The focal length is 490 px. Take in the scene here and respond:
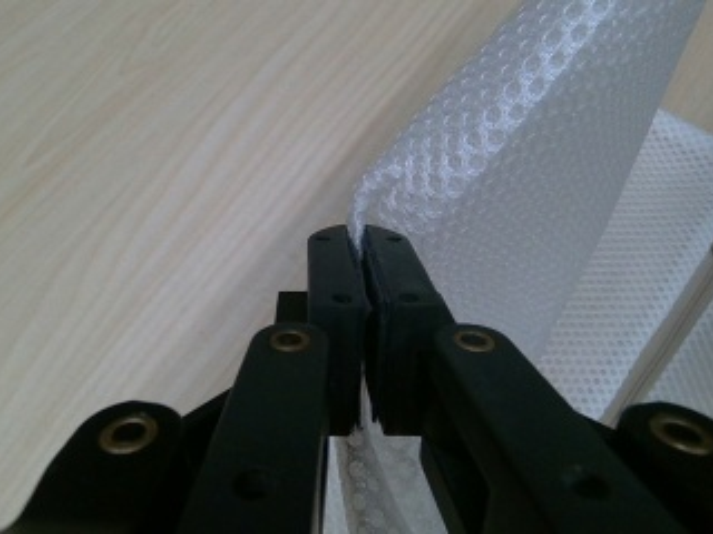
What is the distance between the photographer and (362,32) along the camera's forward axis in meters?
0.28

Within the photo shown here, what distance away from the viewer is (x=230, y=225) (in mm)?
238

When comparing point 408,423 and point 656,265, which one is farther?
point 656,265

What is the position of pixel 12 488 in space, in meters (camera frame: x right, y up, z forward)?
(-0.148, -0.096, 0.196)

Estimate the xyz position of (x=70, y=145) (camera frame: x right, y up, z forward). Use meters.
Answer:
(-0.155, 0.066, 0.249)

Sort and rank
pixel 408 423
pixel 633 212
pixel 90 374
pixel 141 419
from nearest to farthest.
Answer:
pixel 141 419, pixel 408 423, pixel 90 374, pixel 633 212

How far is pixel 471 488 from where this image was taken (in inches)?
2.71

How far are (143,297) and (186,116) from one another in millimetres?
102

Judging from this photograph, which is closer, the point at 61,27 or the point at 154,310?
the point at 154,310

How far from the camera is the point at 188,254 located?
232 millimetres

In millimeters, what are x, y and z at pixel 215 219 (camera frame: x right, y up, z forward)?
(-71, 24, 238)

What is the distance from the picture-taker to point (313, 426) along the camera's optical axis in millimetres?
58

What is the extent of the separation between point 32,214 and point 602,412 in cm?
28.7

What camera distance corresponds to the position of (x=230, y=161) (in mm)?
249

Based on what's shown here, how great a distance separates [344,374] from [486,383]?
28mm

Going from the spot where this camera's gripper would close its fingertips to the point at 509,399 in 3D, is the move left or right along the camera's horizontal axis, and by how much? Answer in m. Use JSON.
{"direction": "right", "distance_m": 0.018}

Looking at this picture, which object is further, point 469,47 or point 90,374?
point 469,47

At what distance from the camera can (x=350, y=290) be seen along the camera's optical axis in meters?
0.09

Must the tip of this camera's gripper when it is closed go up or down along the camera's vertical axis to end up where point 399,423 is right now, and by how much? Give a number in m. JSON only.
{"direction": "down", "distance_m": 0.020}

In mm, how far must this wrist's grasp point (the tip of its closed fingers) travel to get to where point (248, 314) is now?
123

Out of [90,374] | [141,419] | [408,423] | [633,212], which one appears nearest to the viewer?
[141,419]

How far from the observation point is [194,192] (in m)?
0.24

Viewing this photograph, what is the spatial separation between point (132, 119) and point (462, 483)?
25.7cm

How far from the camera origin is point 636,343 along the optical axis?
225 mm

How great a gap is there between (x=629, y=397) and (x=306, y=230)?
0.533ft

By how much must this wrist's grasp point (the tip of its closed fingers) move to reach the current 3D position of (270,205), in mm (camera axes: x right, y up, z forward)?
(-45, 38, 128)
